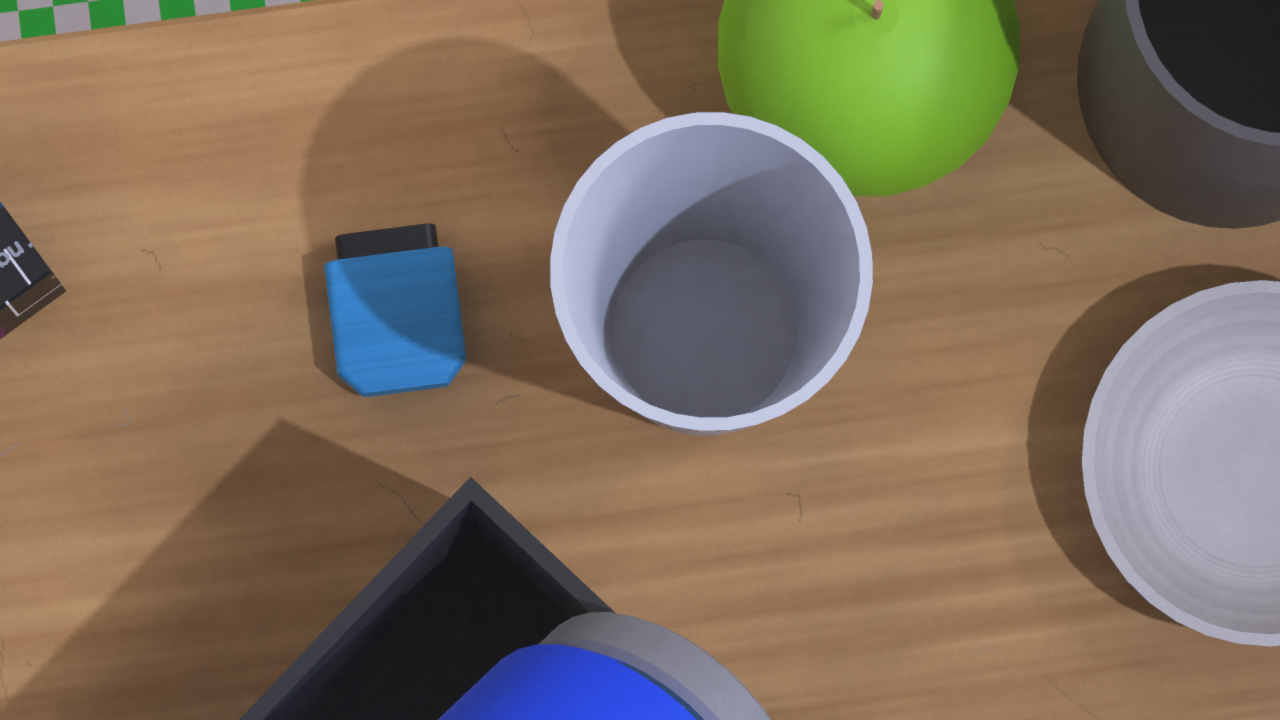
Estimate the real-world distance between the cup @ [711, 272] and the plug @ [395, 311]. Use a full sentence. Answer: Measured in 3D, the distance from the cup @ [711, 272] to the plug @ [395, 311] is 8.1 centimeters.
What's the distance from my viewpoint to the plug @ [395, 311]? Use a full sentence. Answer: The camera sees the plug @ [395, 311] at a depth of 114.8 centimeters.
Estimate how far from the lens pixel [1194, 110] is. Use a full sentence. Answer: The camera's distance to pixel [1194, 110] comes out to 105.6 centimeters.
Let me know the depth of the cup @ [711, 272]. Use a full sentence. Answer: The cup @ [711, 272] has a depth from the camera of 115.7 centimeters.
how far away is pixel [380, 25] from the camera in this shot
Use a full sentence. Answer: The distance between the lens and pixel [380, 25] is 117.1 centimeters.
I need to know if pixel [1034, 47] is closer than 200 centimeters to the camera. Answer: Yep.
How far back from the lens is pixel [773, 88]? Use a full sentence. Answer: The estimated depth of pixel [773, 88] from the camera is 110.9 centimeters.
